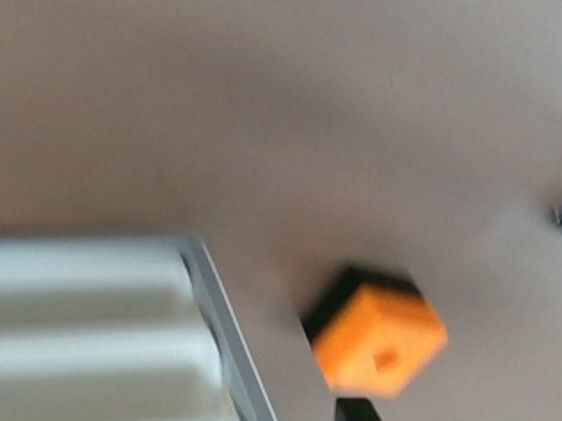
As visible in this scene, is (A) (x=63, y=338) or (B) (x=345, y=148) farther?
(B) (x=345, y=148)

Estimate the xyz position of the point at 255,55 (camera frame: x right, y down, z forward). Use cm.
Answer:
(-1.6, -9.3, 41.4)

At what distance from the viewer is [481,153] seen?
1.756ft

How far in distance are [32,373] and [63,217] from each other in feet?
0.348

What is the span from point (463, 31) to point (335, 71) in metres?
0.086

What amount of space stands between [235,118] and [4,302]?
195mm

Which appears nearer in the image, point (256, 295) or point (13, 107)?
point (13, 107)

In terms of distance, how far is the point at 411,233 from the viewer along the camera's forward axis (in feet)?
1.876

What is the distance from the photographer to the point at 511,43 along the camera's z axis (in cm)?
47.5

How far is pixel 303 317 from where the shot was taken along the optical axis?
600mm

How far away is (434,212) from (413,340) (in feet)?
0.330

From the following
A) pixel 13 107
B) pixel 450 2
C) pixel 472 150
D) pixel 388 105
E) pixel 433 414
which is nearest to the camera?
pixel 13 107

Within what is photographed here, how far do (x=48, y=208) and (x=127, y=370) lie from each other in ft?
0.382

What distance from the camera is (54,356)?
0.394m

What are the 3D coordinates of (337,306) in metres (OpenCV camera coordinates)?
(0.043, 0.077, 0.571)

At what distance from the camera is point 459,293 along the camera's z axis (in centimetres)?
64.9

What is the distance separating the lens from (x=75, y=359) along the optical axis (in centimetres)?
40.1

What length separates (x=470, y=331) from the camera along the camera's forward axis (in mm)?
696

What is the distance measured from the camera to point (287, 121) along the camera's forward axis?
0.456m

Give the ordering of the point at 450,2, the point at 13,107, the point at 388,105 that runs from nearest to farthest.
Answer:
the point at 13,107, the point at 450,2, the point at 388,105

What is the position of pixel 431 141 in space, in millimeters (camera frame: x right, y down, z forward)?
(105, -50, 510)

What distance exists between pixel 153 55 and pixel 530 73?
265mm
